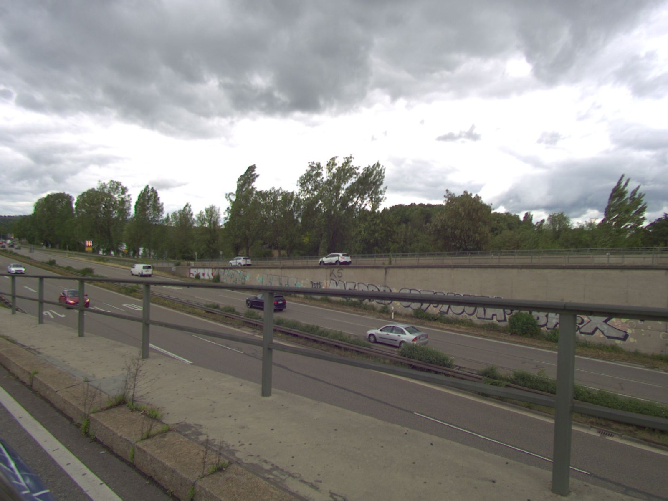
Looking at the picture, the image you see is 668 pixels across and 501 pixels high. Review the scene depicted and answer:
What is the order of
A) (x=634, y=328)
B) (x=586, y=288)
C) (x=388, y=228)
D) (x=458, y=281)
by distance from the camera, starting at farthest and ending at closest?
1. (x=388, y=228)
2. (x=458, y=281)
3. (x=586, y=288)
4. (x=634, y=328)

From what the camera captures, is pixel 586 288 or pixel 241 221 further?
pixel 241 221

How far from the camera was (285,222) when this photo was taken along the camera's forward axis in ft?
231

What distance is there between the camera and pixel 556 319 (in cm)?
3058

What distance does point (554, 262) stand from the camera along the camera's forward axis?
36.5m

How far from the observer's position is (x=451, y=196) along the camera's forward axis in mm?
46653

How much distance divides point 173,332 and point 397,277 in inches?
809

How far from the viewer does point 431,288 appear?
37.4m

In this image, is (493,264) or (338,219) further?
(338,219)

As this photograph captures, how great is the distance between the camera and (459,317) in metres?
35.7

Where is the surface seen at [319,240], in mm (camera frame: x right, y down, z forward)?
(-2655, -1688, 73734)

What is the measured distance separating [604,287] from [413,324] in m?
14.4

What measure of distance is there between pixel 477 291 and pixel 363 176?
34.2 metres

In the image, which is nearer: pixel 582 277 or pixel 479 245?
pixel 582 277

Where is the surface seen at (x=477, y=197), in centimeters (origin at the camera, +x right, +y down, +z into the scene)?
(1630, -584, 4718)

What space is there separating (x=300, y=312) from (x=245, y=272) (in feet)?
61.9

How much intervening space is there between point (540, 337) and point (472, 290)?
20.6ft

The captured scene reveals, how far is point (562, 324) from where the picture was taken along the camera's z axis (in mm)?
30286

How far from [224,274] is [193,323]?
2814 centimetres

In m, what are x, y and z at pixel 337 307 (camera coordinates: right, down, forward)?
(0.32, 5.82, 44.10)

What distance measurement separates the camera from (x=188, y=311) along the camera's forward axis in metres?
36.8

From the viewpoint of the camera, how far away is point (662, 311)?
26.4 meters

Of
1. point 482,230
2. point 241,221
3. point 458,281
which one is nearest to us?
point 458,281
